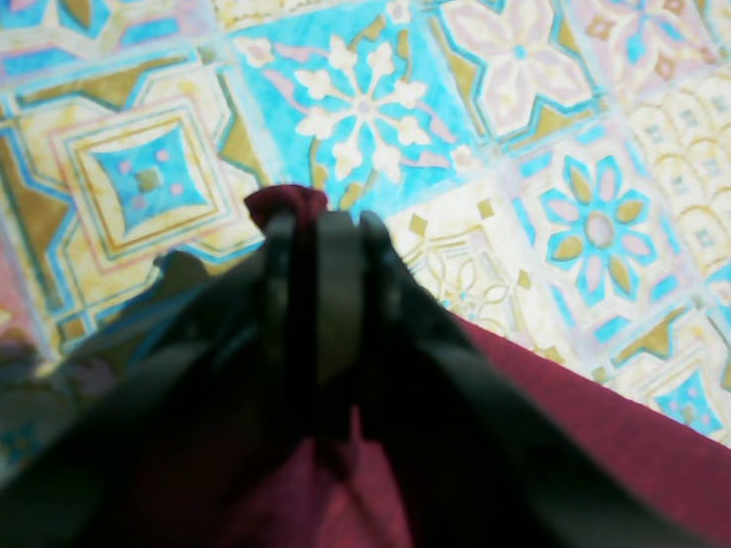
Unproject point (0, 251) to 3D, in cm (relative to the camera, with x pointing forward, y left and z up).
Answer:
(15.7, 11.2, 0.7)

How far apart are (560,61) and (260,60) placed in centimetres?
14.7

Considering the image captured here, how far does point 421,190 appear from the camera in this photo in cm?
21.9

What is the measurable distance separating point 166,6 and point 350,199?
0.098 meters

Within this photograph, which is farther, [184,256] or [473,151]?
[473,151]

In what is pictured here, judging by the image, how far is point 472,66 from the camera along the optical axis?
0.799ft

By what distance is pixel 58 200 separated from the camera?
0.166 meters

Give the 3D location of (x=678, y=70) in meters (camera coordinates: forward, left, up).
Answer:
(0.298, -0.165, 0.107)

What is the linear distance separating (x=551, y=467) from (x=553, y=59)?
0.808 feet

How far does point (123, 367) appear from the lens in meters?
0.164

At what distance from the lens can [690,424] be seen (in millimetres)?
246

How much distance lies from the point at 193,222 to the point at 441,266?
0.314ft

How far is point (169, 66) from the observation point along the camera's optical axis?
19.0cm

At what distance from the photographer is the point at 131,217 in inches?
6.85

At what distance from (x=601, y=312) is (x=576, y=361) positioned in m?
0.027

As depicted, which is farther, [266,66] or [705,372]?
[705,372]

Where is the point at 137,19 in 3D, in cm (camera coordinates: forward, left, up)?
(18.9, 8.2, 9.2)

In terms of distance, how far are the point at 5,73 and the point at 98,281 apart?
0.075 metres

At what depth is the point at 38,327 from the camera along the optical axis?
0.514ft

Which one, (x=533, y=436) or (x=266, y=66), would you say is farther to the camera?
(x=266, y=66)

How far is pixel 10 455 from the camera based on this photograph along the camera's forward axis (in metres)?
0.147

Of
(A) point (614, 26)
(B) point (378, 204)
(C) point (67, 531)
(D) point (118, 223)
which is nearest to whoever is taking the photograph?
(C) point (67, 531)

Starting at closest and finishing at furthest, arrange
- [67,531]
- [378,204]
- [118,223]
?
[67,531] → [118,223] → [378,204]
